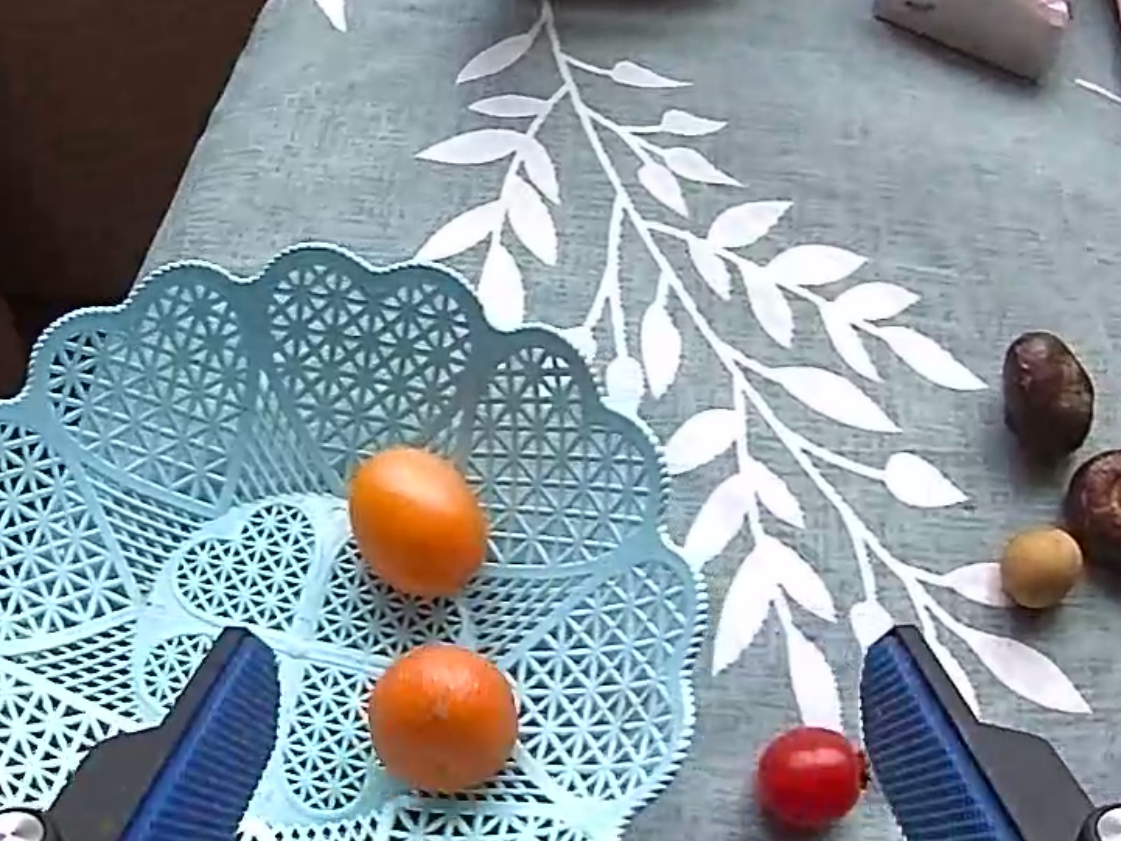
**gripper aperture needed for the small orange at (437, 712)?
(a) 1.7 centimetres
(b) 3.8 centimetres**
b

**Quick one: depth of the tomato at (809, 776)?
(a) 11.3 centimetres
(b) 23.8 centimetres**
b

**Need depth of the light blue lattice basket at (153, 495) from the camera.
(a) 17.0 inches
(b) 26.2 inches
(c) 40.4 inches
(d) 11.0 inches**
d

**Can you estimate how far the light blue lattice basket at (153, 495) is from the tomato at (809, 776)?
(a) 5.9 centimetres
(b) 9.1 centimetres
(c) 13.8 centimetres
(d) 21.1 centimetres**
d

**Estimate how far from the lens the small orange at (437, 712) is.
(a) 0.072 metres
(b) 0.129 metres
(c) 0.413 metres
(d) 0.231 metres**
d

